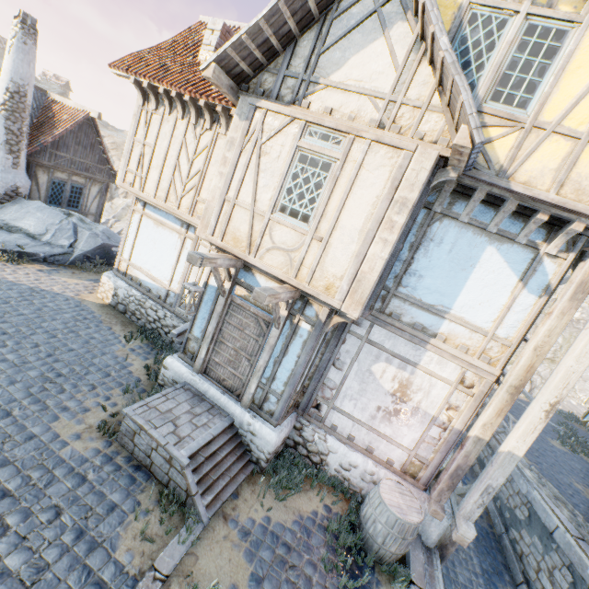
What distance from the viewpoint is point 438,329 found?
19.6 ft

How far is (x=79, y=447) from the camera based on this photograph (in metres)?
5.32

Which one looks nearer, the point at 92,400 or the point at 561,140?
the point at 561,140

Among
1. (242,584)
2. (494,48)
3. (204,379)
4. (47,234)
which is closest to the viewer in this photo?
(242,584)

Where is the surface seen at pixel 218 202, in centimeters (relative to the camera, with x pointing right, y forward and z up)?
(-163, 631, 198)

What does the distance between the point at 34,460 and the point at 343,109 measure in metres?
8.03

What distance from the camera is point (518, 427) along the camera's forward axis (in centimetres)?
562

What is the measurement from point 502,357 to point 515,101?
14.5 feet

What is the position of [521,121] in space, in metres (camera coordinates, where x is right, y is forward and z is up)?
(3.62, 4.70, 2.75)

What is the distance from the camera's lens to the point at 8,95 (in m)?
11.2

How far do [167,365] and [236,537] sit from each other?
3.88m

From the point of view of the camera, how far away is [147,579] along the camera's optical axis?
3990 millimetres

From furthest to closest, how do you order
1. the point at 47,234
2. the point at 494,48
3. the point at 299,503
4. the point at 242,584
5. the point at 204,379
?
the point at 47,234
the point at 204,379
the point at 299,503
the point at 494,48
the point at 242,584

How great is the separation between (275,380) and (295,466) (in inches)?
80.6

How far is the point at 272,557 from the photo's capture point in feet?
16.1

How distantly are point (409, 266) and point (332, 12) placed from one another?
4.86m

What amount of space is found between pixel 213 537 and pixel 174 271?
22.7ft

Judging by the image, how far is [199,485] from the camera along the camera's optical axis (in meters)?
5.15

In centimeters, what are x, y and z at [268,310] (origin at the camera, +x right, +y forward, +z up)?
(-55, 619, -34)

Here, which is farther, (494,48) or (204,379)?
(204,379)

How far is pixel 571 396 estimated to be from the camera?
27359mm

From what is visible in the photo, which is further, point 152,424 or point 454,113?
point 152,424

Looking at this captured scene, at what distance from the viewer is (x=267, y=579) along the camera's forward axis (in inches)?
181
